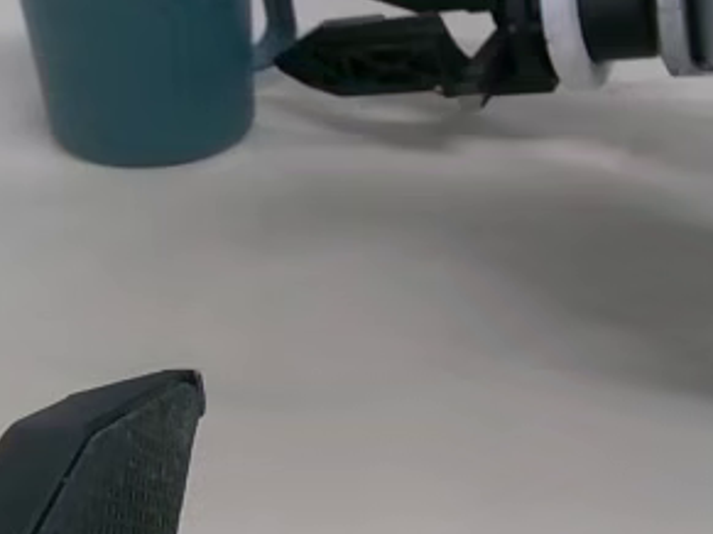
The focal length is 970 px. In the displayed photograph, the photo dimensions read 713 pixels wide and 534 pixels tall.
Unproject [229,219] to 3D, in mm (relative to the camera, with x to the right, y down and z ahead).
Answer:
(-41, -15, 326)

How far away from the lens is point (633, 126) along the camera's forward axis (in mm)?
394

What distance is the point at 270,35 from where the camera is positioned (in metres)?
0.388

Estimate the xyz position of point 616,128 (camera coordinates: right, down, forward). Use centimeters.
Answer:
(10.6, -5.6, 39.1)

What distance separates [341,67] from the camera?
0.386 meters

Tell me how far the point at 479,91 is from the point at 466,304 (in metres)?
0.112

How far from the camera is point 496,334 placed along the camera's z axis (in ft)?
0.910

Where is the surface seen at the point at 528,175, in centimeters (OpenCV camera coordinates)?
(6.4, -3.4, 35.7)

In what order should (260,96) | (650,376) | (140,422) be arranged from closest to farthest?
(140,422) → (650,376) → (260,96)

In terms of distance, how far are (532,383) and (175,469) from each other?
17.7 cm

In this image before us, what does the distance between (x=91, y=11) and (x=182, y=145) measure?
5.5 centimetres

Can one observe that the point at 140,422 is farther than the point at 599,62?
No

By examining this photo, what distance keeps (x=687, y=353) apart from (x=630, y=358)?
1.8 cm

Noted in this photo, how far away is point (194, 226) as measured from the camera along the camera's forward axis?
32.3 cm

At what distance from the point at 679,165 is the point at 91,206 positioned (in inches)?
8.50

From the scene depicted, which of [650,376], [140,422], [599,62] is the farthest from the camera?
[599,62]

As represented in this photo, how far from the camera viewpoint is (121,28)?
0.322m

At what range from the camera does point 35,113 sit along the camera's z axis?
392 mm

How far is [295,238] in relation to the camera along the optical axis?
0.316 meters

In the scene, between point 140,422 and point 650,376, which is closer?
point 140,422

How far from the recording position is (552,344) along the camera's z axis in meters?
0.274

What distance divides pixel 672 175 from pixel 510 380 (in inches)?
5.65

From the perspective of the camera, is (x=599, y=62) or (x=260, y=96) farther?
(x=260, y=96)
